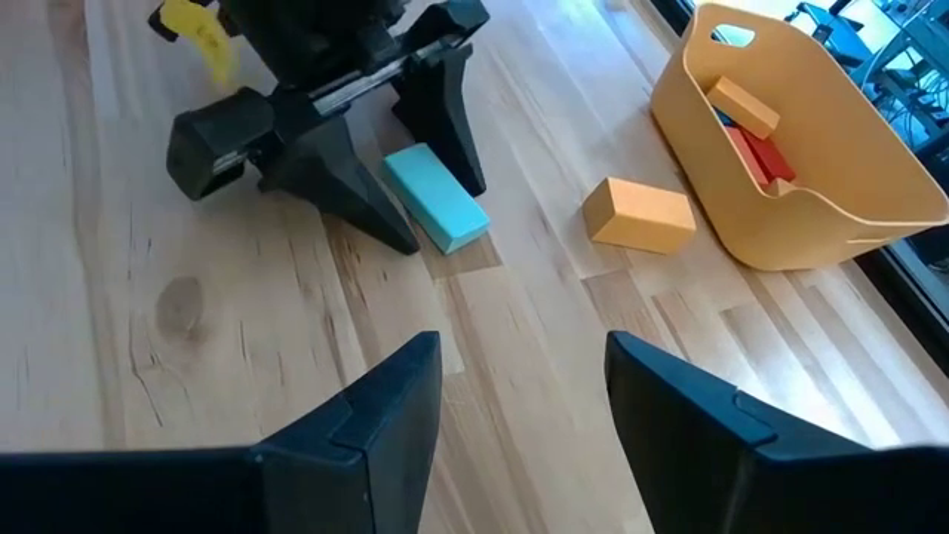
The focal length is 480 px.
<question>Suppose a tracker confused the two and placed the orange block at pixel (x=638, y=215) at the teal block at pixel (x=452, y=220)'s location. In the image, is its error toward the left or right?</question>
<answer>Left.</answer>
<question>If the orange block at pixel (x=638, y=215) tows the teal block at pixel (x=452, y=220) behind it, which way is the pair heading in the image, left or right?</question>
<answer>Right.</answer>
